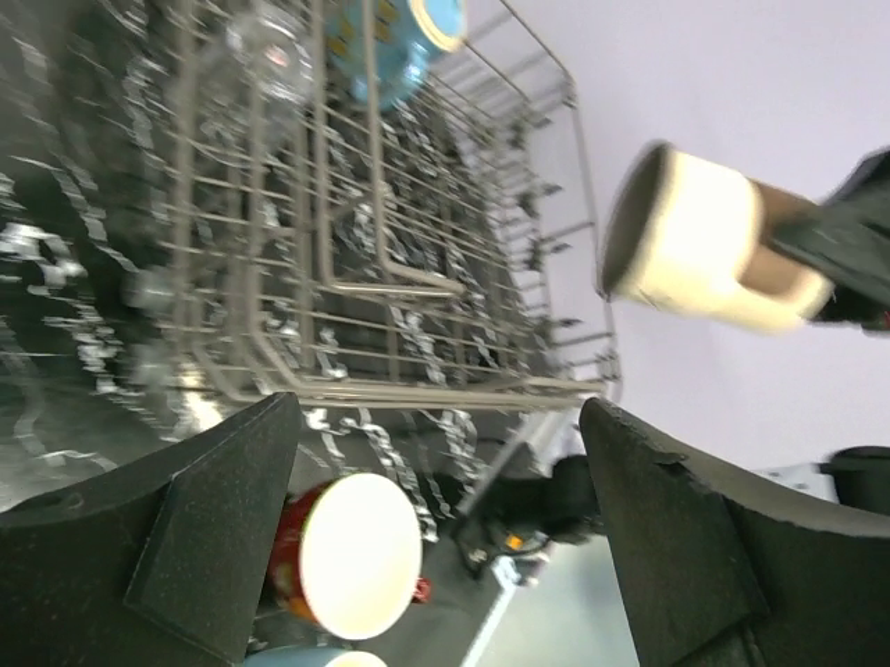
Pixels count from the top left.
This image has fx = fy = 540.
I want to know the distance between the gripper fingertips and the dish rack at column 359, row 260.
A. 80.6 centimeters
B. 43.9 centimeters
B.
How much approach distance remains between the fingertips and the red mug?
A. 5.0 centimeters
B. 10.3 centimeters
A.
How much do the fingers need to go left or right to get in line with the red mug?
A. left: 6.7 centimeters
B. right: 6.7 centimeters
A.
